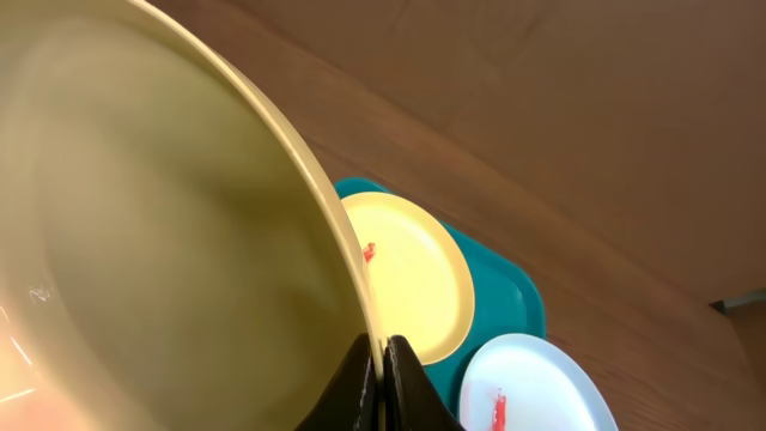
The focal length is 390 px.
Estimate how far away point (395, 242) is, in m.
0.431
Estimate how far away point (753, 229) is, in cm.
63.3
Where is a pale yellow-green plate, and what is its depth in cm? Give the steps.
Pixel: (421, 285)
Edge pixels: (393, 195), (443, 358)
Size in the image = sqrt((443 - 393)^2 + (358 - 195)^2) = 170 px
True size: about 18.0 cm
Depth = focal length * true size / size in the image = 390 * 18.0 / 170 = 41.3 cm
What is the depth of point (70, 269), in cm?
12.1
